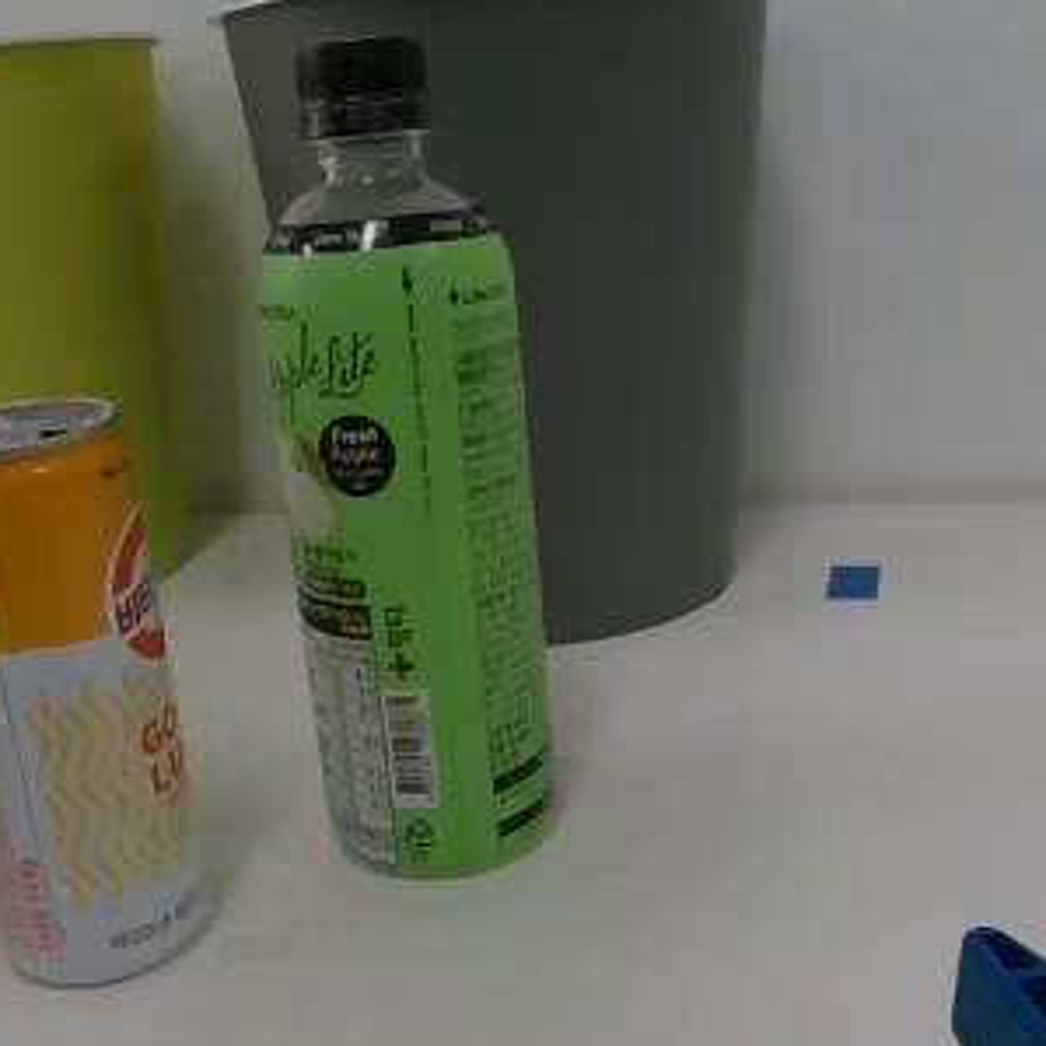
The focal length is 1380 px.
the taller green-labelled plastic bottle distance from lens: 0.312 meters
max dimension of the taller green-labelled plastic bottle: 0.206 meters
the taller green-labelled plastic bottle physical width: 0.060 meters
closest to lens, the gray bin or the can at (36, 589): The can
